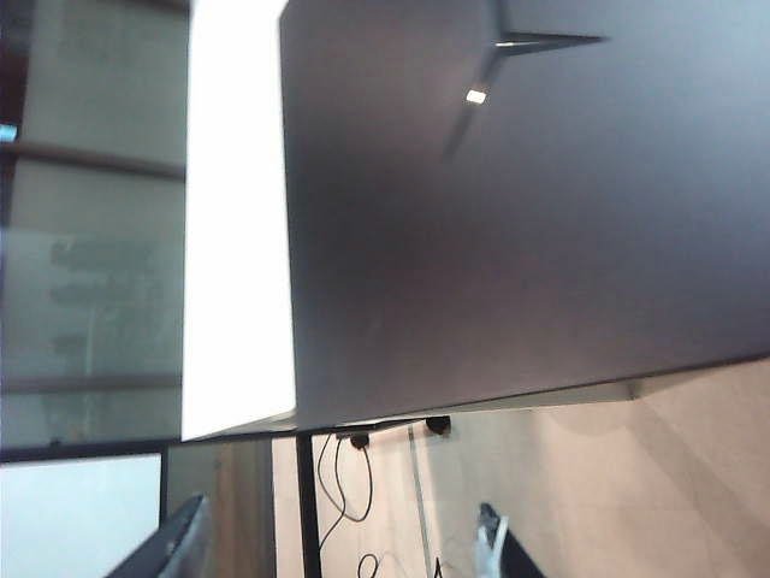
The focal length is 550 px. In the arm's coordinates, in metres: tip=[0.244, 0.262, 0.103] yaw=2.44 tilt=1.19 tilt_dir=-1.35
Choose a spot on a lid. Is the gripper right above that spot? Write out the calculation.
Lid: at (517, 230)
Going straight down, the gripper lands at: (595, 465)
Error right in the image ≈ -0.027 m
Error up in the image ≈ 0.056 m
Image right, in the arm's axes = (cos(yaw), sin(yaw)) = (cos(2.44), sin(2.44)) = (-0.764, 0.645)
Image up, in the arm's axes = (-sin(yaw), cos(yaw)) = (-0.645, -0.764)
Move = error right × image right + error up × image up = -0.027 × (-0.764, 0.645) + 0.056 × (-0.645, -0.764) = (-0.015, -0.060) m
New position = tip + move = (0.244, 0.262) + (-0.015, -0.060) = (0.229, 0.202) m
Length of the move = √((-0.015)² + (-0.060)²) = 0.062 m
Lined up (within 0.02 m)? 0.062 ≥ 0.02, so no
